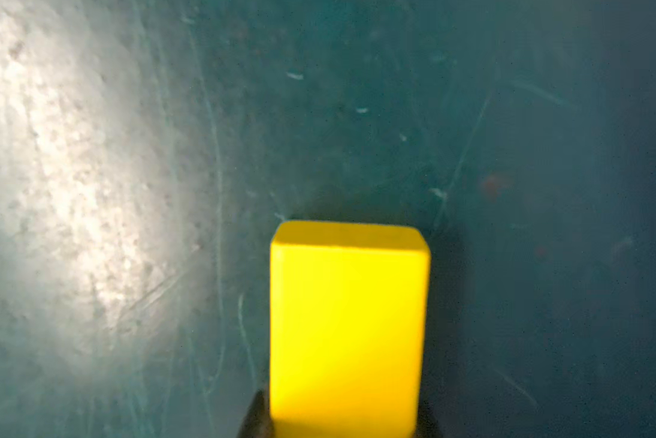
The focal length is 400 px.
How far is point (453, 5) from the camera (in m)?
0.078
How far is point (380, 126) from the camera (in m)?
0.082
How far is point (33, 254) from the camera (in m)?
0.089
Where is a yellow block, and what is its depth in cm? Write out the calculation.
Position in the image: (348, 273)
Opposite edges: (269, 399), (417, 401)
Apparent span = sqrt((417 - 269)**2 + (401 - 399)**2) = 148 px
True span ~ 2.9 cm
Distance = focal length * true span / apparent span = 400 * 2.9 / 148 = 7.8 cm
